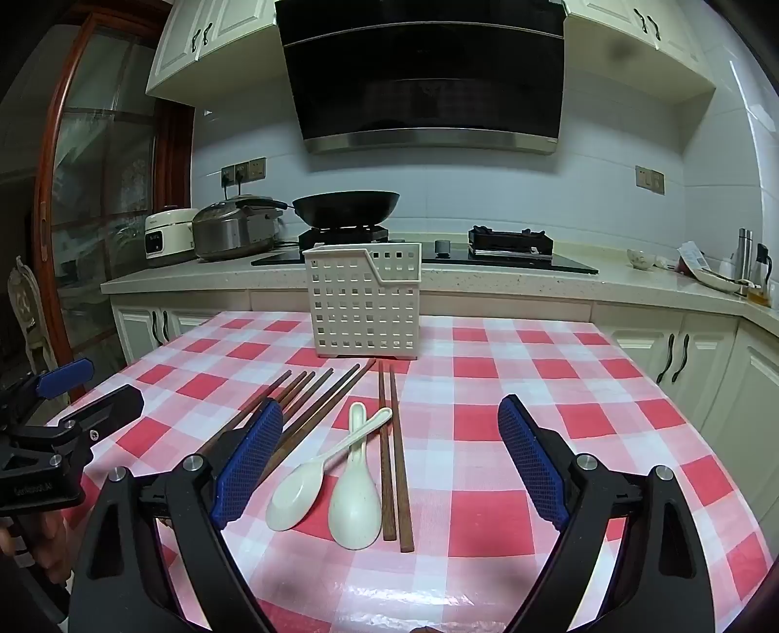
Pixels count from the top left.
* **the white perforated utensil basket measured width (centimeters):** 14.2
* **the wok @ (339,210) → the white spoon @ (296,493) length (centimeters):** 67.8
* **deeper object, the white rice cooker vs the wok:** white rice cooker
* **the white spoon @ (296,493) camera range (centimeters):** 17.1
